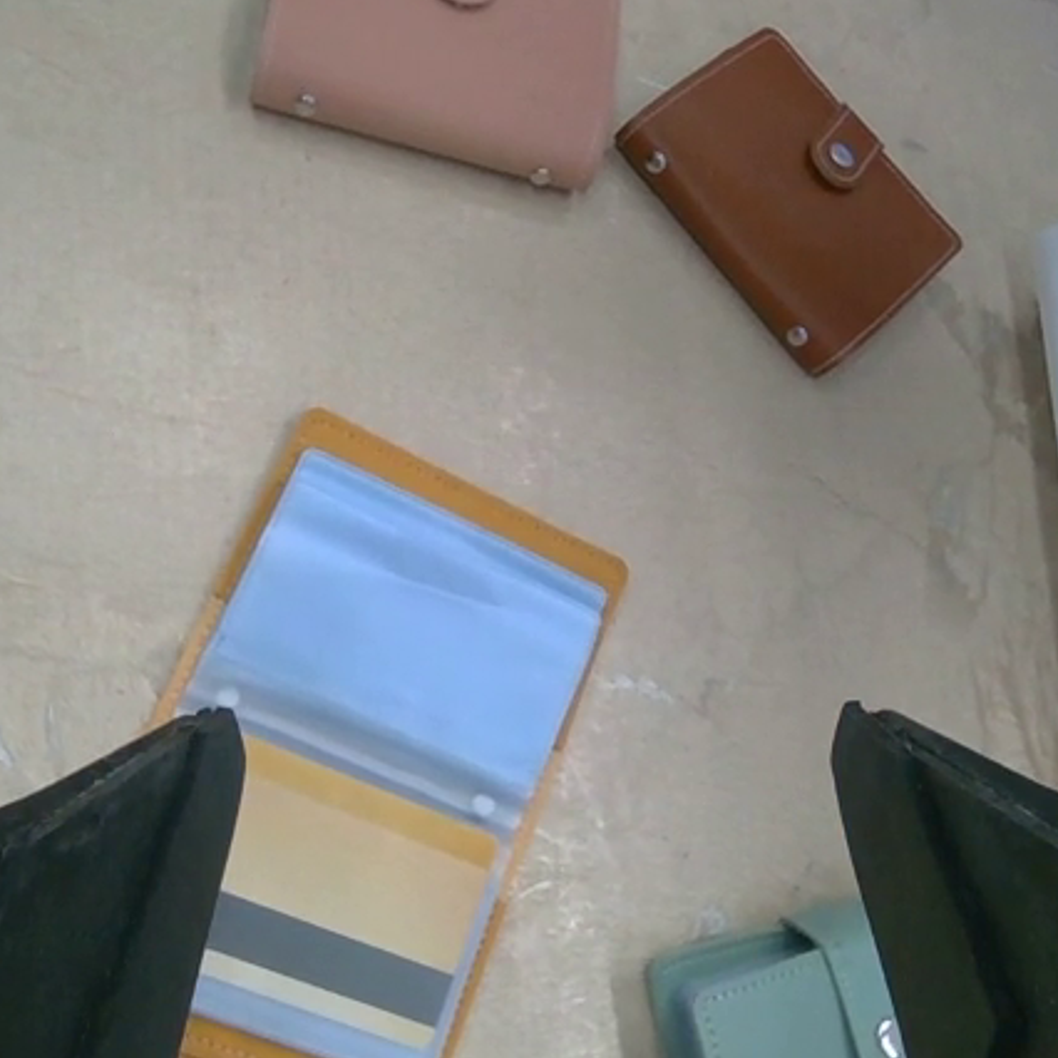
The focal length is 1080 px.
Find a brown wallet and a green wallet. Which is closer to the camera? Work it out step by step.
Brown wallet: at (748, 150), depth ≈ 35.4 cm
Green wallet: at (771, 1002), depth ≈ 27.9 cm
Depths: 27.9 < 35.4
Answer: green wallet
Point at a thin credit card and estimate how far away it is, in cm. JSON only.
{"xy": [346, 920], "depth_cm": 26.5}
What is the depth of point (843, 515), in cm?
35.7
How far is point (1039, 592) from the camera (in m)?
0.379
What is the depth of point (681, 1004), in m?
0.280
